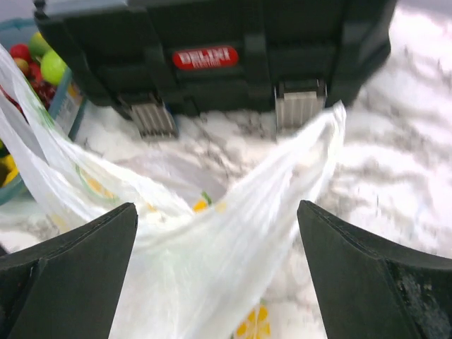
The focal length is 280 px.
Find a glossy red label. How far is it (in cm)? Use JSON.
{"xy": [222, 56], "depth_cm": 32.7}
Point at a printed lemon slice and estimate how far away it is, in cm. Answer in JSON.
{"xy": [255, 328], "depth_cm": 31.1}
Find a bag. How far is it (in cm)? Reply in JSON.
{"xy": [196, 277], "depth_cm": 23.2}
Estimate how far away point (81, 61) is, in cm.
33.9
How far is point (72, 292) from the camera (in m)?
0.086
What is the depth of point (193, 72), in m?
0.348
